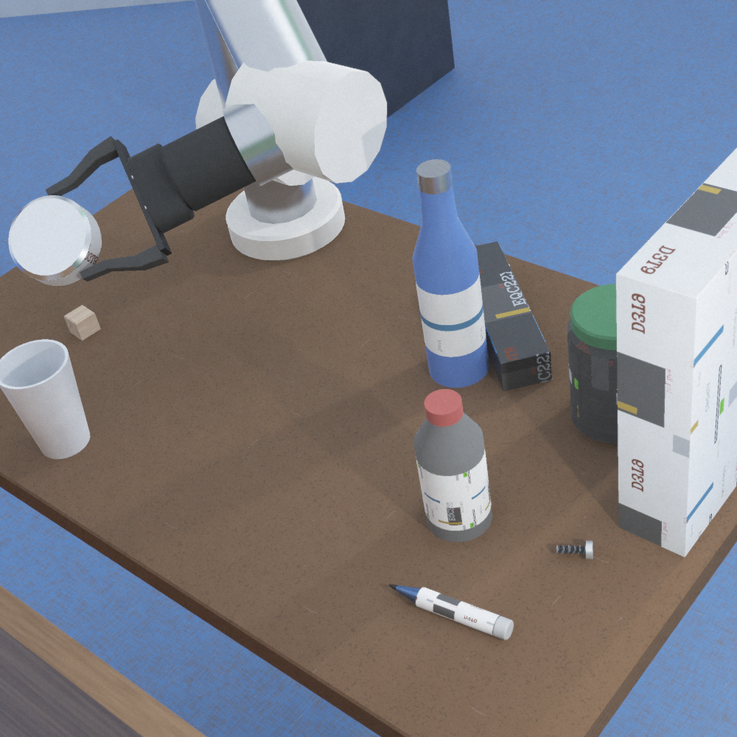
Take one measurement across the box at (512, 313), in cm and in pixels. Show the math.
Real size ≈ 4.9 cm
Edges: (485, 324), (529, 307)
Apparent size = sqrt((529 - 485)^2 + (324 - 307)^2) = 47 px
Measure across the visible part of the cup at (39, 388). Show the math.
Real size ≈ 11.7 cm
Edges: (27, 343), (58, 458)
Apparent size = sqrt((58 - 27)^2 + (458 - 343)^2) = 119 px
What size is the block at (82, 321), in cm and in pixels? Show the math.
Real size ≈ 3.4 cm
Edges: (69, 330), (95, 314)
Apparent size = sqrt((95 - 69)^2 + (330 - 314)^2) = 31 px
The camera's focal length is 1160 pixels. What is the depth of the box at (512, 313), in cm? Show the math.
Distance from the camera = focal length * real size / apparent size = 1160 * 4.9 / 47 = 120.9 cm
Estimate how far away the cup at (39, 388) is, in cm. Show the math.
Distance from the camera = focal length * real size / apparent size = 1160 * 11.7 / 119 = 114.1 cm
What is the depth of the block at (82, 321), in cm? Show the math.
Distance from the camera = focal length * real size / apparent size = 1160 * 3.4 / 31 = 127.2 cm
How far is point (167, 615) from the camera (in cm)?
189.3
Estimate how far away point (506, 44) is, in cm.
325.6
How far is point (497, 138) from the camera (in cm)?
287.9
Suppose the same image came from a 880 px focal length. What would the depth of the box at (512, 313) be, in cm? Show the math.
Distance from the camera = focal length * real size / apparent size = 880 * 4.9 / 47 = 91.7 cm
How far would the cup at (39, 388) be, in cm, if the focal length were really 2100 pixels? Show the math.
Distance from the camera = focal length * real size / apparent size = 2100 * 11.7 / 119 = 206.5 cm
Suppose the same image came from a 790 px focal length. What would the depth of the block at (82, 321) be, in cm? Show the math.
Distance from the camera = focal length * real size / apparent size = 790 * 3.4 / 31 = 86.6 cm
